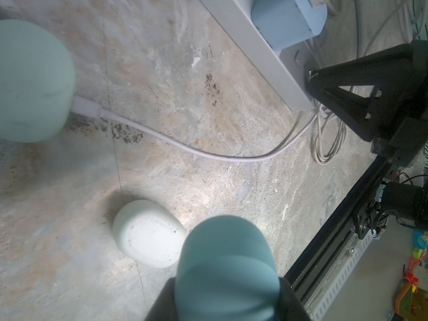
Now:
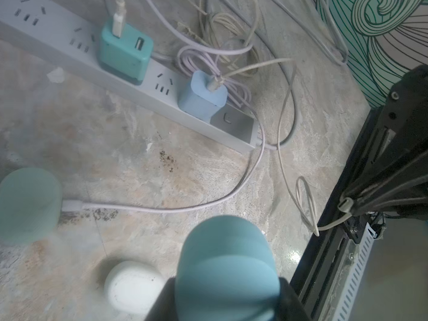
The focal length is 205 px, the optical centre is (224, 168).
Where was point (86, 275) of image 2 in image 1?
[91, 204]
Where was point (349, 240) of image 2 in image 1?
[354, 234]
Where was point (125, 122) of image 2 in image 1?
[173, 15]
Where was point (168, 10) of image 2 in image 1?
out of view
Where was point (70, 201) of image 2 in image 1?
[85, 101]
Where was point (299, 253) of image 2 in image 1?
[310, 236]
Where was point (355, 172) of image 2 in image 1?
[380, 169]
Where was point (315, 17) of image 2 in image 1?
out of view
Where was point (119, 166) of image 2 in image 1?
[155, 75]
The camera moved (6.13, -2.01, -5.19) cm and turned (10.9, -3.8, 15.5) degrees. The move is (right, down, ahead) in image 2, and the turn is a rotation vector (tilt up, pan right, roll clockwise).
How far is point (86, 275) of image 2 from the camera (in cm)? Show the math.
In image 1: (91, 204)
Lens distortion: small, but non-square pixels can throw off triangulation
Depth ≈ 20.5 cm
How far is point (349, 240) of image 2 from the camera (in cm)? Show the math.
In image 1: (354, 234)
Lens distortion: small, but non-square pixels can throw off triangulation
Depth ≈ 40.5 cm
